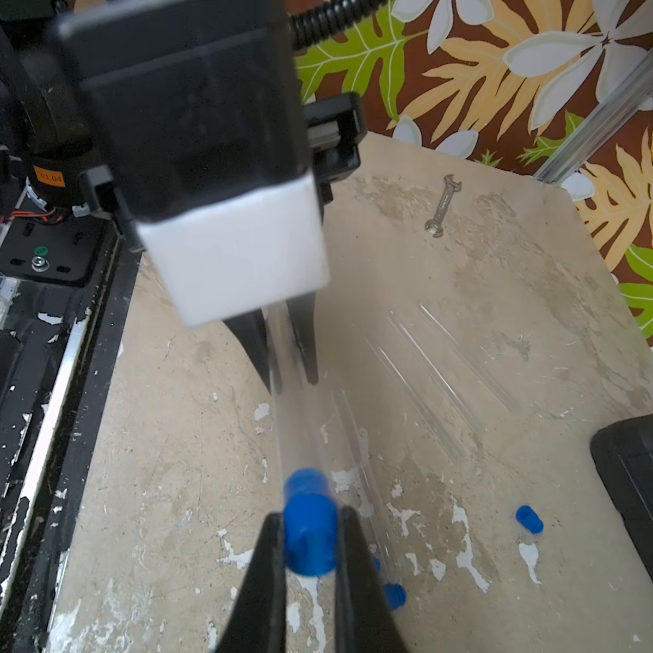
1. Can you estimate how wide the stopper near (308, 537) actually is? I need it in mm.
13 mm
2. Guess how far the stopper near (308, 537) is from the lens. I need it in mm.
84 mm
